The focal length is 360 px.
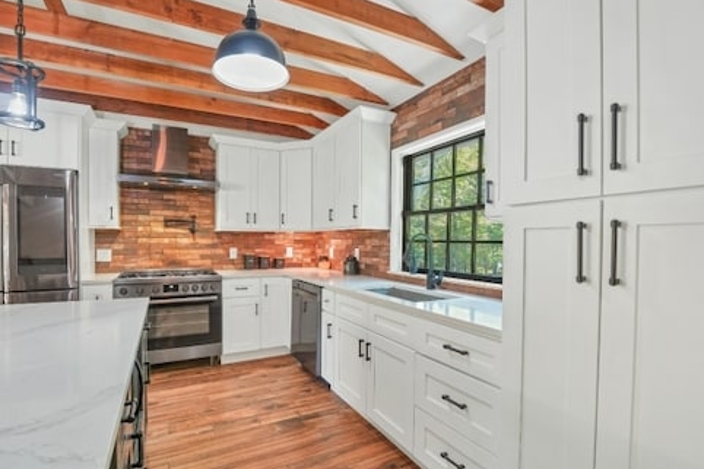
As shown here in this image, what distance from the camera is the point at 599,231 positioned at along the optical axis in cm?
118

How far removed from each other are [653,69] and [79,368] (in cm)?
183

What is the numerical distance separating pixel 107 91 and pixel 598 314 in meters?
3.95

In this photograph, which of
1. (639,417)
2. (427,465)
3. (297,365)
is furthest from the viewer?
(297,365)

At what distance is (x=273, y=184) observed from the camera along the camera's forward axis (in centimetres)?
415

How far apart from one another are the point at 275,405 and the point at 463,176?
2297mm

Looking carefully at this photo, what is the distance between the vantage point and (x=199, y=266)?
4.08 meters

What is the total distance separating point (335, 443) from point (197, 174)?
10.5ft

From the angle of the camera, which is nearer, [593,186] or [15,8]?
[593,186]

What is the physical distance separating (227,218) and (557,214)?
3.39 m

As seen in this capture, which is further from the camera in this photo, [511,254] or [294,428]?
[294,428]

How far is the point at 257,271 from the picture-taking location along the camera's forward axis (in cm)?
419

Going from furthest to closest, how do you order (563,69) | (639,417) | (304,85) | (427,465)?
(304,85) > (427,465) > (563,69) > (639,417)

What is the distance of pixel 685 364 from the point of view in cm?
100

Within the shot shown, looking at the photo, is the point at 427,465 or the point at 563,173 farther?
the point at 427,465

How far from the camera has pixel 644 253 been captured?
108 cm

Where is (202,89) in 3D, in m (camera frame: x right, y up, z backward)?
(-1.33, 1.26, -3.06)

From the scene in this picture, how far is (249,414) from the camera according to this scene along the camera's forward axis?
256 centimetres

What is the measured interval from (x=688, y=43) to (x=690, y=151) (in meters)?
0.28

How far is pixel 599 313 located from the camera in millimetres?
1174

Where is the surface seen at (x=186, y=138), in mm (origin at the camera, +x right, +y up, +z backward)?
(-1829, 1049, -3783)

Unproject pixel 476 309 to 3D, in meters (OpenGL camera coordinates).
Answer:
(0.68, -0.42, -2.05)

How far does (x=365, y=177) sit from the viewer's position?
3.32m
